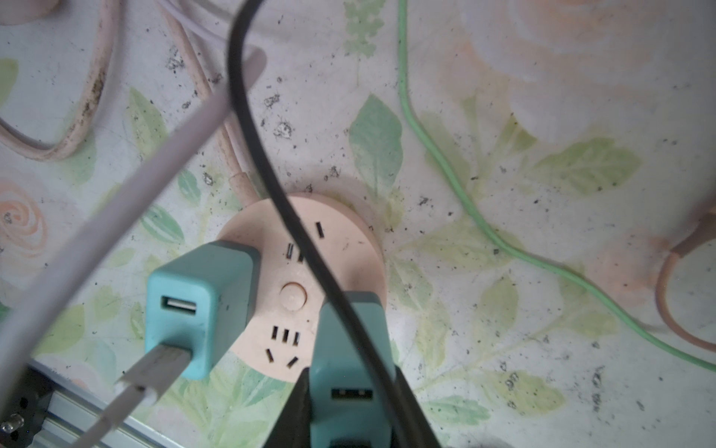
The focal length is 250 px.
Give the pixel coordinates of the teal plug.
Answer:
(333, 349)

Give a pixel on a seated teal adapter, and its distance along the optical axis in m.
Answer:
[201, 295], 0.095 m

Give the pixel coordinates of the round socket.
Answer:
(349, 252)

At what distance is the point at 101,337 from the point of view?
7.33 inches

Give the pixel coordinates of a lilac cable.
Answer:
(116, 217)

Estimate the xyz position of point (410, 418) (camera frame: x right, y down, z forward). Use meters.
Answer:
(0.015, 0.043, 0.063)

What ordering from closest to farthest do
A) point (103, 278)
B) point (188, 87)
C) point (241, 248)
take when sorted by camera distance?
point (241, 248) < point (188, 87) < point (103, 278)

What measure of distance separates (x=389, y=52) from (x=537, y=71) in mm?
78

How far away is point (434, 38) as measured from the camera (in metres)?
0.131

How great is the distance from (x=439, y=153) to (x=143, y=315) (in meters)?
0.223

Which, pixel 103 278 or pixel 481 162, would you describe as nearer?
pixel 481 162

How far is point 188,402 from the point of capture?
0.191 meters

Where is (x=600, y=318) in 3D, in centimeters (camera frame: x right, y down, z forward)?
(15.2, 4.6, 15.2)

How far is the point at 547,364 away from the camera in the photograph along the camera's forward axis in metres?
0.161

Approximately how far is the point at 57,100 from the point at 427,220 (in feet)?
0.775

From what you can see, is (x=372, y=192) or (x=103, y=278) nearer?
(x=372, y=192)

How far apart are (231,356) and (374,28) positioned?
213 mm

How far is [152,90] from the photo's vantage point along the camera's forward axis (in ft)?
0.486

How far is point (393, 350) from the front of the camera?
168 mm

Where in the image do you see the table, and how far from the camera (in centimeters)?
[561,240], 14.5 centimeters

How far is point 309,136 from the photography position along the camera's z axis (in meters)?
0.146

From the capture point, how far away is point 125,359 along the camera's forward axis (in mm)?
189
